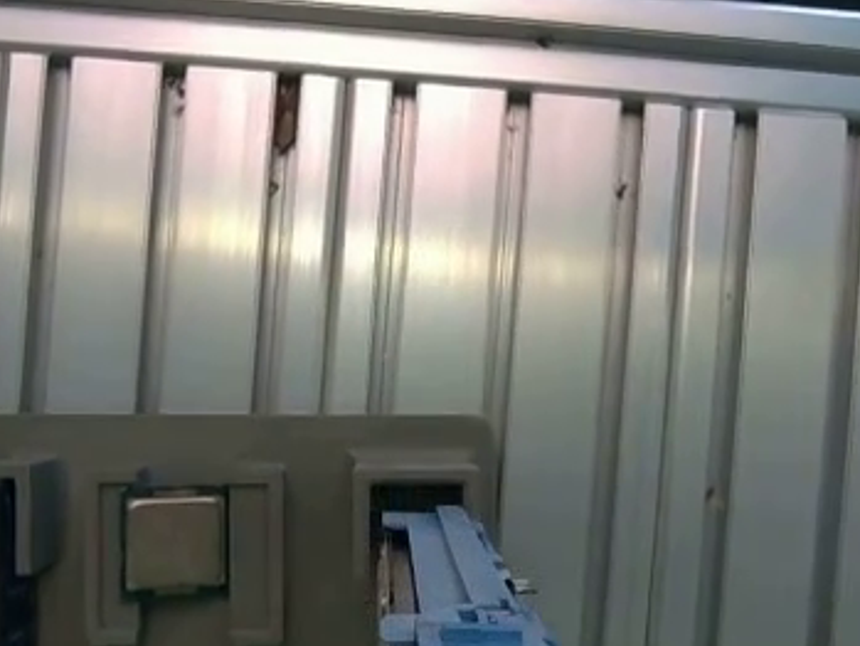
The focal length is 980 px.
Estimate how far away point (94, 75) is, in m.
0.337
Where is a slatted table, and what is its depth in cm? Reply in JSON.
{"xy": [848, 393], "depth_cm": 34.2}
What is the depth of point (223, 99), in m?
0.338
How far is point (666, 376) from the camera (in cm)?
34.1
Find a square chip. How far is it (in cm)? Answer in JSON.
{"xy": [176, 546], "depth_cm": 32.0}
